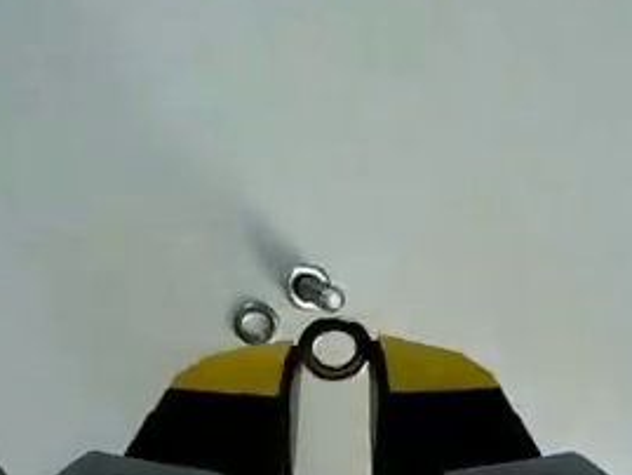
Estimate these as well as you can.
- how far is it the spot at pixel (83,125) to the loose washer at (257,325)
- 117 mm
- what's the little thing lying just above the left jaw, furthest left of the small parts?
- It's a small metal ring, like a nut or washer.
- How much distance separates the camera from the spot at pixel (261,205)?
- 215 mm
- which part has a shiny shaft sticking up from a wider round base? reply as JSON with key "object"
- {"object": "bolt"}
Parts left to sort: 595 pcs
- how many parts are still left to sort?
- There are 595 pcs left to sort.
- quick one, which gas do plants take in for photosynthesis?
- Carbon dioxide
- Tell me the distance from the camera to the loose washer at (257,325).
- 213 mm
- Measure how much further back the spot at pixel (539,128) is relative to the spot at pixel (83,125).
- 40 mm
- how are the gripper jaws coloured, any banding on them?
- Yellow band above black
